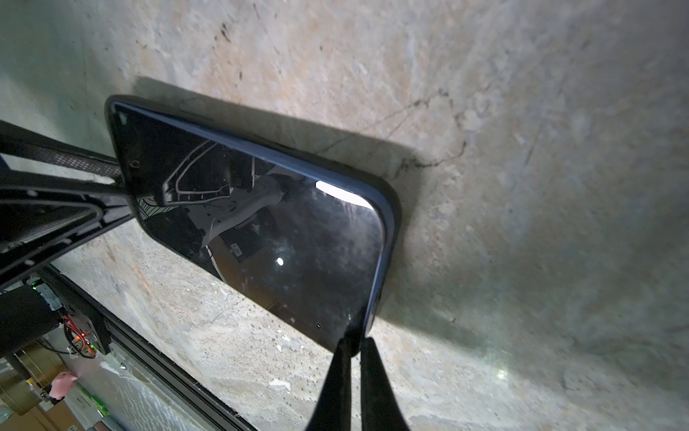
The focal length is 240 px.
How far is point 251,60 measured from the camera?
0.292ft

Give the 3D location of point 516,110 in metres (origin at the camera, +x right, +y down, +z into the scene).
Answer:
(0.042, -0.024, 0.062)

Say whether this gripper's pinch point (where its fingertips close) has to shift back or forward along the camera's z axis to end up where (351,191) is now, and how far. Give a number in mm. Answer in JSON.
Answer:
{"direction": "back", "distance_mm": 18}

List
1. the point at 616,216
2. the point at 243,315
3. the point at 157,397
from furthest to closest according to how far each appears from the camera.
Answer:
the point at 157,397
the point at 243,315
the point at 616,216

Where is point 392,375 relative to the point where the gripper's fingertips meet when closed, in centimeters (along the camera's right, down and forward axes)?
(1.9, 2.3, 2.2)

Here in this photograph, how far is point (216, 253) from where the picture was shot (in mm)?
121

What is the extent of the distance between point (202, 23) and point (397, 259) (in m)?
0.112

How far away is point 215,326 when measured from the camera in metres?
0.176

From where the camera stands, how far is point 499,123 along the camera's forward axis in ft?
0.212

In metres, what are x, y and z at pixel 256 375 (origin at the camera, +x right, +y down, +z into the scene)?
(-0.071, 0.111, 0.176)

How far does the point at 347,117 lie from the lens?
81 millimetres

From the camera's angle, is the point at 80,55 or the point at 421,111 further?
the point at 80,55

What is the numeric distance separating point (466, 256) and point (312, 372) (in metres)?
0.116

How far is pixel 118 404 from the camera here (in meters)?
0.432

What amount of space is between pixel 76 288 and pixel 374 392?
409mm

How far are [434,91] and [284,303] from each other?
10.0cm

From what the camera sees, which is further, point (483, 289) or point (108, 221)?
point (108, 221)

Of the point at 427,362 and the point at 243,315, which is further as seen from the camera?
the point at 243,315

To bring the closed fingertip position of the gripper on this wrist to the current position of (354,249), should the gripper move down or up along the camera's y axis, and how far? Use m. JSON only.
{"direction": "up", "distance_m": 0.039}

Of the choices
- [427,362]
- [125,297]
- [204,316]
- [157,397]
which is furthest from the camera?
[157,397]

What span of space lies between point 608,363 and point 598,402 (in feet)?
0.053

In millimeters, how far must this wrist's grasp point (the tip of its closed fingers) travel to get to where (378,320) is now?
18

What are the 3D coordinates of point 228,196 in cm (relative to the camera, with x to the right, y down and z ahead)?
(-5.3, -0.6, 10.1)

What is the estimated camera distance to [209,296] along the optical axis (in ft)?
0.539

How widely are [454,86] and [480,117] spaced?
10 mm

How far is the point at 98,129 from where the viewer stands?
150 mm

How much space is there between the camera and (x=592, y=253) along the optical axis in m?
0.066
